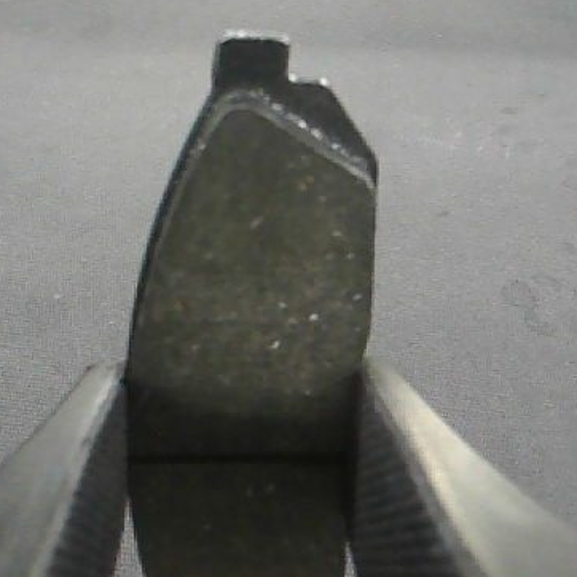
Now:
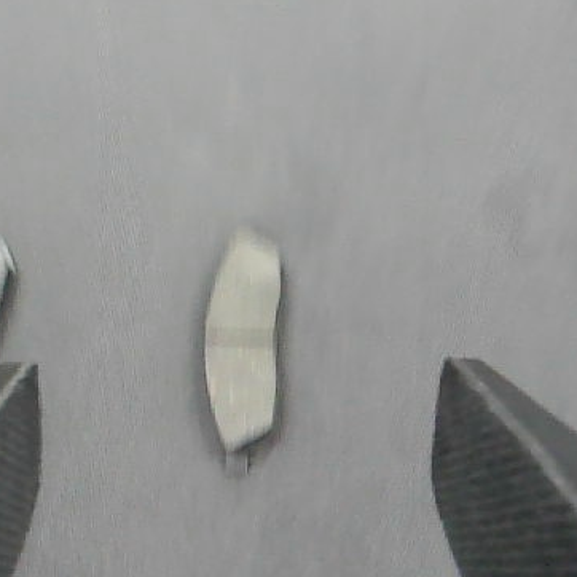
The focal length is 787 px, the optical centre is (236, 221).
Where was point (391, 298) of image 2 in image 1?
[423, 350]
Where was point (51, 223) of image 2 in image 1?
[127, 285]
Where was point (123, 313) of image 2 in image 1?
hidden
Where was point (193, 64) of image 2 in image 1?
hidden
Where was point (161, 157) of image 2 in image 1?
hidden
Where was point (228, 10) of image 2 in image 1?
hidden
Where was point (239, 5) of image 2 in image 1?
hidden
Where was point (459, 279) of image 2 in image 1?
[485, 339]
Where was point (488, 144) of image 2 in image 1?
[504, 248]
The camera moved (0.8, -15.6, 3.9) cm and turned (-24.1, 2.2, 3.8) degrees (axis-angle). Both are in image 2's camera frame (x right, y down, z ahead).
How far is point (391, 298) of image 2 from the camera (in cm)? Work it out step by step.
In image 1: (423, 350)
Lens distortion: small
Corrected for the turn = (423, 350) rotated by (24.1, -2.2, -3.8) degrees = (392, 2)
Parallax in y = 2 − 298 = -296 px
Pixels from centre = 2 − 221 = -219 px
Depth = (focal length × move down − pixels from centre × move ahead) / parallax = (787 × (-15.6) − (-219) × 3.9) / (-296) = (-12277.2 − (-854.1)) / (-296) = -11423.1 / (-296) = 38.6 cm
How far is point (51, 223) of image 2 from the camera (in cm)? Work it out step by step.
In image 1: (127, 285)
Lens distortion: small
Corrected for the turn = (127, 285) rotated by (24.1, -2.2, -3.8) degrees = (82, -48)
Parallax in y = -48 − 223 = -271 px
Pixels from centre = -48 − 221 = -269 px
Depth = (focal length × move down − pixels from centre × move ahead) / parallax = (787 × (-15.6) − (-269) × 3.9) / (-271) = (-12277.2 − (-1049.1)) / (-271) = -11228.1 / (-271) = 41.4 cm
